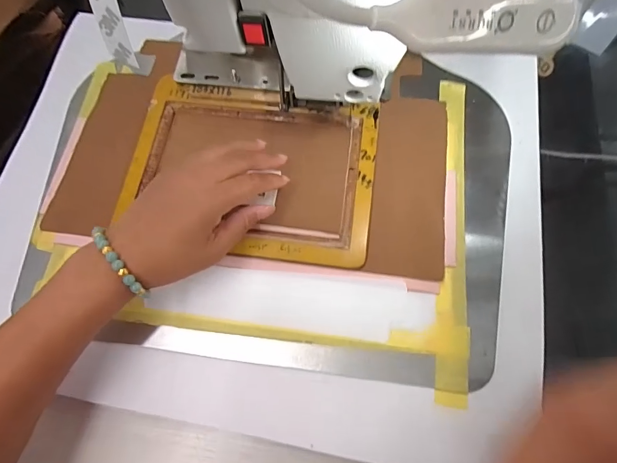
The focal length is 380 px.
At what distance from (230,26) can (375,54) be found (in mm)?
92

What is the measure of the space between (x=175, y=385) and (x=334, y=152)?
9.66 inches

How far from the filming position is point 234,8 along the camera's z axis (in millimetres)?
226

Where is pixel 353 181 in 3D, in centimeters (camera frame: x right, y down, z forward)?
(4.1, -4.6, 34.7)

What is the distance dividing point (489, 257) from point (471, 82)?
0.602 ft

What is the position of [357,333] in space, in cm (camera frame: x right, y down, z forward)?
(3.9, 8.2, 30.5)

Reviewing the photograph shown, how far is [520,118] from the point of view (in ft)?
1.195

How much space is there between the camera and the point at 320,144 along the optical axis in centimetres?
36.6

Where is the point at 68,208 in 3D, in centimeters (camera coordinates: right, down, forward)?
(-22.0, -2.1, 34.8)

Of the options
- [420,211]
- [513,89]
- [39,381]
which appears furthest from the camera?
[513,89]

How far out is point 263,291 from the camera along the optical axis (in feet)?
1.041

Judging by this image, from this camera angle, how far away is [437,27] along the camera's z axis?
180 millimetres

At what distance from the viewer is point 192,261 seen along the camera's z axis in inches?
10.92

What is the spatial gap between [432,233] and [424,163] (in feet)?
0.229

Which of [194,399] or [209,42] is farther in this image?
[194,399]

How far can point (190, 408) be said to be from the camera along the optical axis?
30.1cm

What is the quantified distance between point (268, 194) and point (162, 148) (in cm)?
12.0

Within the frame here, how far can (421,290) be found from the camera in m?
0.314

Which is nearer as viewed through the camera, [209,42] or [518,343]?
[209,42]

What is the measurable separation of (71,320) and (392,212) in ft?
0.851

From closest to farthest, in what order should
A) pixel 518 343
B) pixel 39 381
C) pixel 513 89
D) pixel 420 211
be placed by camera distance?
1. pixel 39 381
2. pixel 518 343
3. pixel 420 211
4. pixel 513 89

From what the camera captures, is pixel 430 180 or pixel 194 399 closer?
pixel 194 399

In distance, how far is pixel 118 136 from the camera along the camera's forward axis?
383mm
